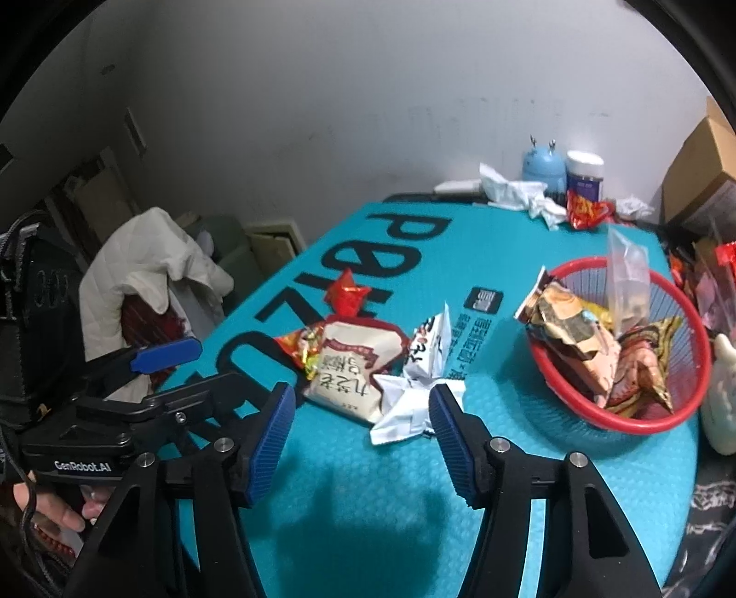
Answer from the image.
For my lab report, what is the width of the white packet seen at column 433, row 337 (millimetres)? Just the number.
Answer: 32
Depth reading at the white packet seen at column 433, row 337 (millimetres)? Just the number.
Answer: 231
